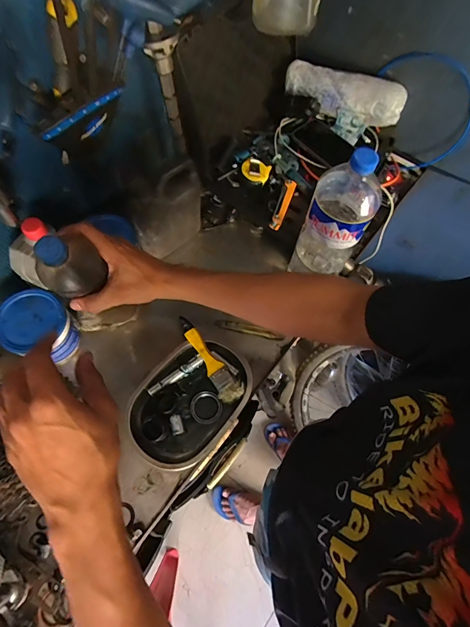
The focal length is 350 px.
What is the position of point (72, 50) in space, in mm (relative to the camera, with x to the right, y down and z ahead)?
(-179, -289, 381)

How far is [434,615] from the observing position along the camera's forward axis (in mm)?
193

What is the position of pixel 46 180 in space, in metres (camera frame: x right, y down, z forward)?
(-0.286, -0.201, 0.526)

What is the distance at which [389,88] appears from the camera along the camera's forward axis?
68.5 cm

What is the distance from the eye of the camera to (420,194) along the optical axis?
82.7 cm

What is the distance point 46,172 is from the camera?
519 mm

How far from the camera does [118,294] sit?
0.44 m

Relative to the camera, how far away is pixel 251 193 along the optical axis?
703mm

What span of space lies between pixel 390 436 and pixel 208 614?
1218 mm

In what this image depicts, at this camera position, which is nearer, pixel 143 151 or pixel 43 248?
pixel 43 248

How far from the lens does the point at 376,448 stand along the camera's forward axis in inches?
13.66

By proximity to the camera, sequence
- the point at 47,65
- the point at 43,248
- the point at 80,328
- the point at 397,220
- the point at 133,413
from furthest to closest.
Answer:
the point at 397,220, the point at 80,328, the point at 133,413, the point at 47,65, the point at 43,248

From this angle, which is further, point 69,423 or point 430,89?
point 430,89

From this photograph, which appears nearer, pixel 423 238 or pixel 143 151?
pixel 143 151

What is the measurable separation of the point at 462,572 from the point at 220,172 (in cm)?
68.4

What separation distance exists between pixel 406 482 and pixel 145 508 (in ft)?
1.34

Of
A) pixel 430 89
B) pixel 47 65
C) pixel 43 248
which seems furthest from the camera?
pixel 430 89

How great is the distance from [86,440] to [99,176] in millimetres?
501

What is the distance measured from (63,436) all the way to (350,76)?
81.1cm

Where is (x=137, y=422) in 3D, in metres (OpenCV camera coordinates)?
(-0.155, 0.173, 0.549)

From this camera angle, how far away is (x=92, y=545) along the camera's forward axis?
256 mm

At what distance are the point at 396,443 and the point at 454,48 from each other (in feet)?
2.79

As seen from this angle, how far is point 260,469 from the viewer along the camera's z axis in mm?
1318
